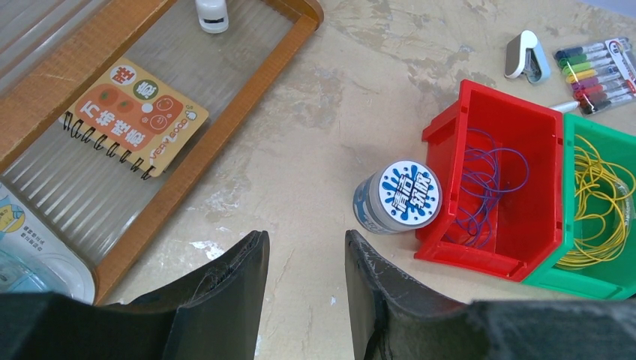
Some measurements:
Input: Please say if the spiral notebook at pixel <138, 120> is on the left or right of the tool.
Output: Left
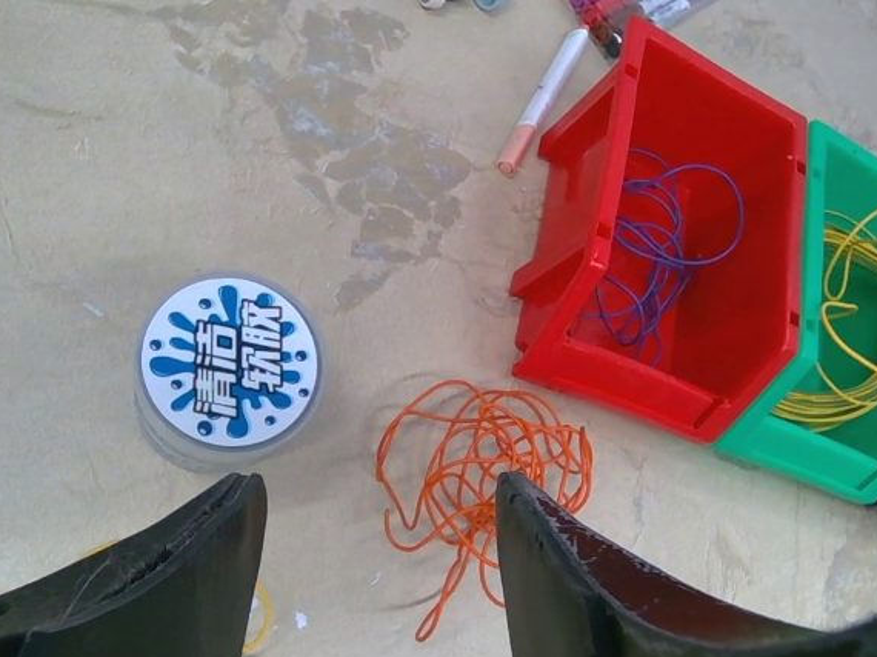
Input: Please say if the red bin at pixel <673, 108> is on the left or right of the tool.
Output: Right
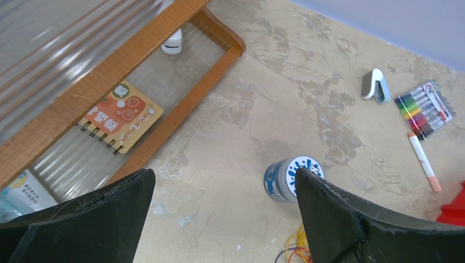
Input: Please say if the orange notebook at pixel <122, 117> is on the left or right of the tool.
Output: Left
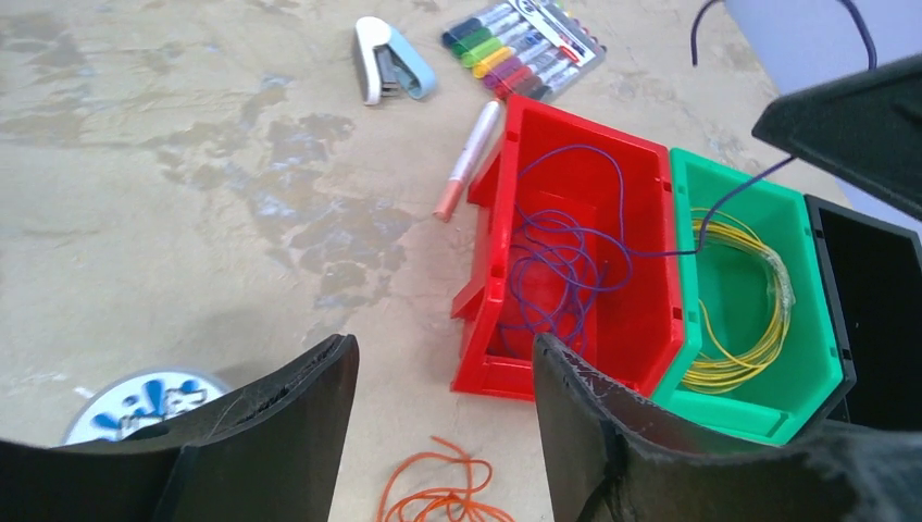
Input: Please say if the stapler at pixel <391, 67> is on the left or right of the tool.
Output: Left
